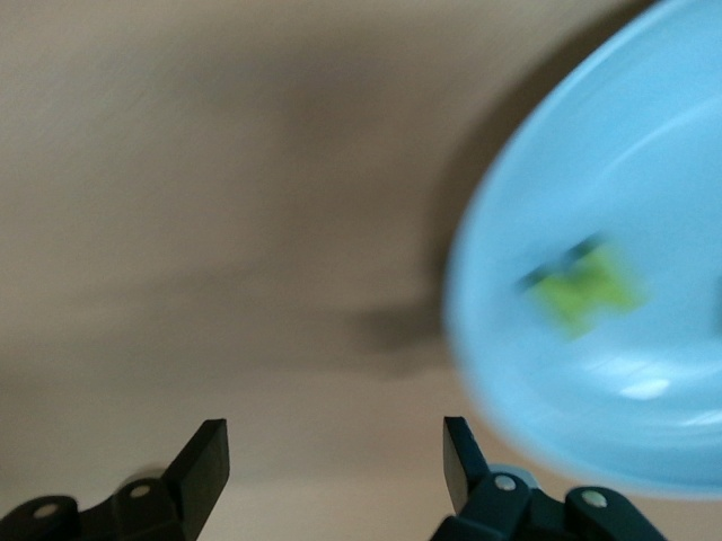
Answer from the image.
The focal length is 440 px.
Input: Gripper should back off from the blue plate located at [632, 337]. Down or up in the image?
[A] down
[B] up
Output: [A]
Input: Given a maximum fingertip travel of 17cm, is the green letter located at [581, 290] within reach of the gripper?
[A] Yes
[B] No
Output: [A]
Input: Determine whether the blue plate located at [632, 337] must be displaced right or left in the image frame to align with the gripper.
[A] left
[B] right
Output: [A]
